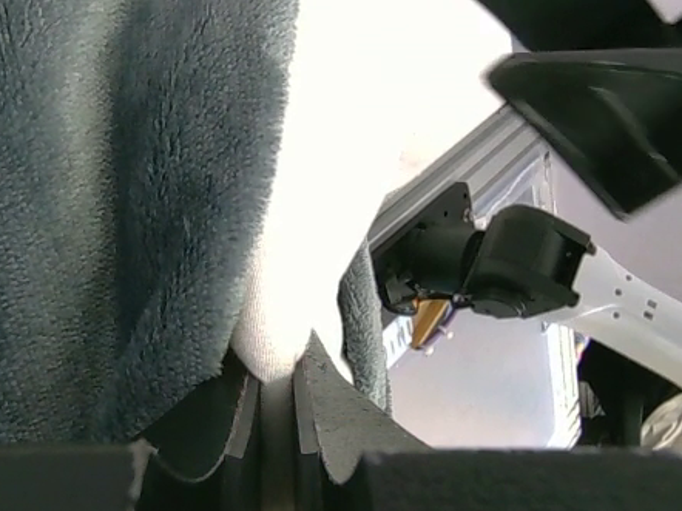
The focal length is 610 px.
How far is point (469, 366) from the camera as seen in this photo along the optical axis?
75.5 centimetres

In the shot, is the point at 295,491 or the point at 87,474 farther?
the point at 295,491

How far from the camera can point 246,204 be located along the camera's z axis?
12.4 cm

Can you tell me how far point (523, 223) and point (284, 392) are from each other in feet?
1.41

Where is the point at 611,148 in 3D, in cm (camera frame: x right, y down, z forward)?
(9.6, -3.8, 22.9)

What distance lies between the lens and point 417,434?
2.233 feet

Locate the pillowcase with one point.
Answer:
(19, 165)

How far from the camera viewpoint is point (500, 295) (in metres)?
0.50

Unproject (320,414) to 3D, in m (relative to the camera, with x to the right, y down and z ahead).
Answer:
(-0.003, 0.023, 0.089)

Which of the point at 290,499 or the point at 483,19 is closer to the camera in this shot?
the point at 290,499

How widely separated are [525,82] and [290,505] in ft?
0.55

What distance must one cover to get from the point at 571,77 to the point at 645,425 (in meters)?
1.93

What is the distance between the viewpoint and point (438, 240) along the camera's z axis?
55.7 cm

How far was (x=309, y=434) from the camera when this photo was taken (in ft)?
0.27

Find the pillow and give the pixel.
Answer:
(275, 295)

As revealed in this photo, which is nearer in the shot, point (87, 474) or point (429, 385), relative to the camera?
point (87, 474)

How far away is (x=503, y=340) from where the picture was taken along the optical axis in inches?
32.16

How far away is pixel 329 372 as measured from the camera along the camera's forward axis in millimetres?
109
